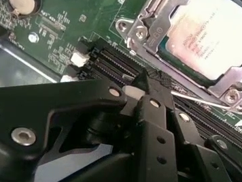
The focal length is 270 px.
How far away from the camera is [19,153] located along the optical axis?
0.066m

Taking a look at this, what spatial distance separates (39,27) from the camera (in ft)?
0.636

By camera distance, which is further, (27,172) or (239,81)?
(239,81)

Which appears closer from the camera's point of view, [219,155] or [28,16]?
[219,155]

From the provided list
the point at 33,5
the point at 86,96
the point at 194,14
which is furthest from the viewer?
the point at 33,5

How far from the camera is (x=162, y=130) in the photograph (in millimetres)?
98

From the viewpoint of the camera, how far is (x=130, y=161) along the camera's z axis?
8.4 centimetres

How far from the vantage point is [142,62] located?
180 millimetres

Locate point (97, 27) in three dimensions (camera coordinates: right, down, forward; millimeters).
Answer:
(-15, -42, 179)

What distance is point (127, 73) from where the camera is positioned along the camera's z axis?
0.186 m

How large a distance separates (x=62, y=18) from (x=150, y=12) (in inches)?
2.46

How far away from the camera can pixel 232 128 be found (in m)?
0.182

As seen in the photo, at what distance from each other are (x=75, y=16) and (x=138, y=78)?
2.52 inches

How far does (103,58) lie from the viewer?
0.184 meters

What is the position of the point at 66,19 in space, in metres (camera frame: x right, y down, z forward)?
(-0.036, -0.048, 0.184)

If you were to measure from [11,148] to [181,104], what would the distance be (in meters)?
0.137

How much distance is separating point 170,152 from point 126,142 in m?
0.020

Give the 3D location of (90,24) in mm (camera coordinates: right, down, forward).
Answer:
(-20, -43, 180)

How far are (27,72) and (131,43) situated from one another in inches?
3.19

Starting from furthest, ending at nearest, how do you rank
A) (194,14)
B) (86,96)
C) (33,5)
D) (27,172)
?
1. (33,5)
2. (194,14)
3. (86,96)
4. (27,172)

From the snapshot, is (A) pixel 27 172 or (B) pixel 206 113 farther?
(B) pixel 206 113

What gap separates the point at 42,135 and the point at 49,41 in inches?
5.34

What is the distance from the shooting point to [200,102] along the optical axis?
181 mm
